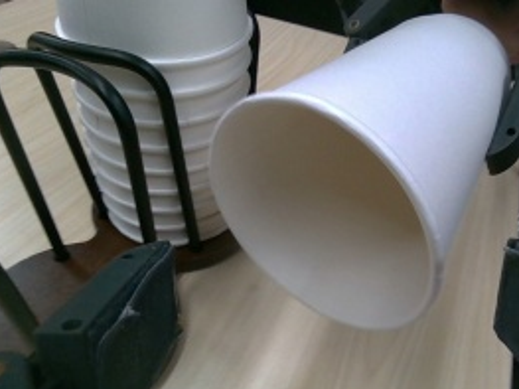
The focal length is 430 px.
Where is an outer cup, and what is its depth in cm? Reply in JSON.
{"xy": [320, 237], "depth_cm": 16.7}
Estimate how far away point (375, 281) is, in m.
0.152
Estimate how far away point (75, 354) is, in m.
0.063
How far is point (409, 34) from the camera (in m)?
0.147
